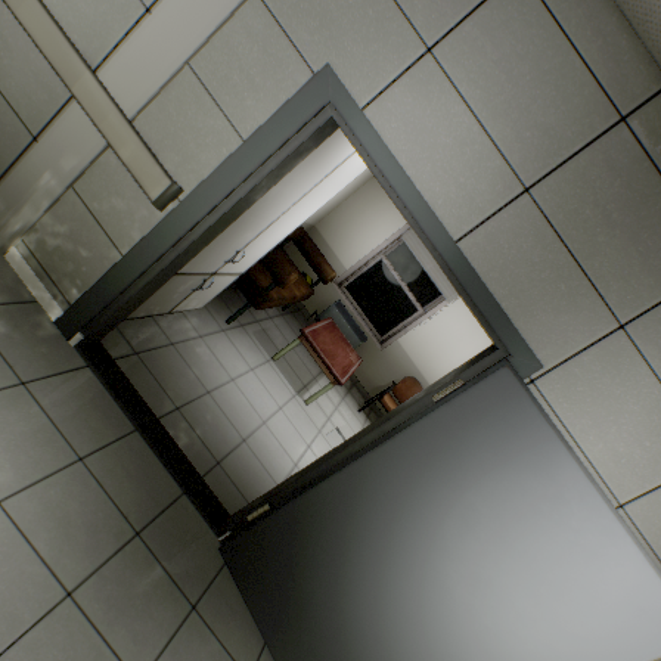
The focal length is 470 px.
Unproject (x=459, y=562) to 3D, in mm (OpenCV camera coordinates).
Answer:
(657, 1190, 2313)

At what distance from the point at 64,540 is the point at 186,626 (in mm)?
773

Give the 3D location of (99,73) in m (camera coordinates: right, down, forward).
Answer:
(-1.26, -1.39, 2.71)

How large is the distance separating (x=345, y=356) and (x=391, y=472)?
376cm

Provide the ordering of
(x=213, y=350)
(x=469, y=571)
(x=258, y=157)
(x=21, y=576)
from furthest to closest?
(x=213, y=350) → (x=258, y=157) → (x=469, y=571) → (x=21, y=576)

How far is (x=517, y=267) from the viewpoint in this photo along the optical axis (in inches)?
94.5

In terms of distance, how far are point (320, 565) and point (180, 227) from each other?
207cm

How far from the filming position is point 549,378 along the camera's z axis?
2.42 metres

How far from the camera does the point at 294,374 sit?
5.81 meters

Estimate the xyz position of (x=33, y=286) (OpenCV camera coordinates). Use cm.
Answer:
(-185, -26, 297)

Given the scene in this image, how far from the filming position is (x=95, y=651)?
74.4 inches

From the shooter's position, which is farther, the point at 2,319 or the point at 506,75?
the point at 2,319

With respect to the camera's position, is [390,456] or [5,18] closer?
[390,456]

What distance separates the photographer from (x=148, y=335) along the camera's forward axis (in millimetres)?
3726

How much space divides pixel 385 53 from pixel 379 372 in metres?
5.66

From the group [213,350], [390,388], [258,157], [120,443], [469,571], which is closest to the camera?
[469,571]

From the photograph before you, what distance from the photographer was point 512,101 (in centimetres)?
233

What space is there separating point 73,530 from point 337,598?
4.64ft

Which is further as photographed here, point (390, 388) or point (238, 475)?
point (390, 388)

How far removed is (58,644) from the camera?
1.80m

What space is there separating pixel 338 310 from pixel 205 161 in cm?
502

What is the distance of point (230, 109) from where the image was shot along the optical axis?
2.61m

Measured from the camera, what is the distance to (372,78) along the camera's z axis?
2450 mm
